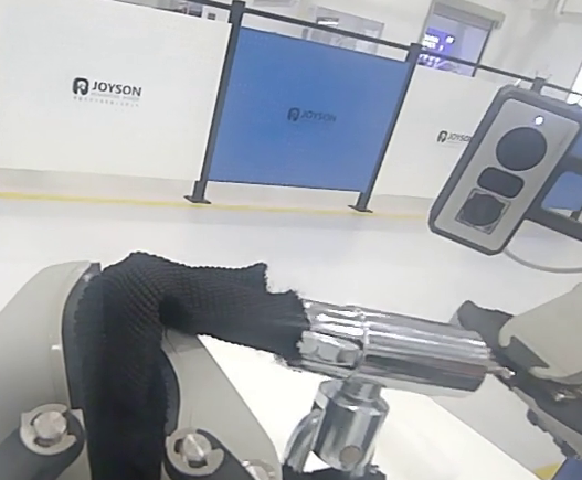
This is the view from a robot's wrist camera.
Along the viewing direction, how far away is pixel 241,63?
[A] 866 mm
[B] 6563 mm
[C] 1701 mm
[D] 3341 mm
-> [D] 3341 mm
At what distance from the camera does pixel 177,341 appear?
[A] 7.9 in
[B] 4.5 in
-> [B] 4.5 in
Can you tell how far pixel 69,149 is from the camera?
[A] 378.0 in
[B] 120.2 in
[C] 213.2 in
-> [B] 120.2 in
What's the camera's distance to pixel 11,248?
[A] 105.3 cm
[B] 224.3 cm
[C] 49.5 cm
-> [B] 224.3 cm
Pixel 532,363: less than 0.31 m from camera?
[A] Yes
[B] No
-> [A] Yes
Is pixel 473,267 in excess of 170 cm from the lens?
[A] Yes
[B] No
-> [A] Yes
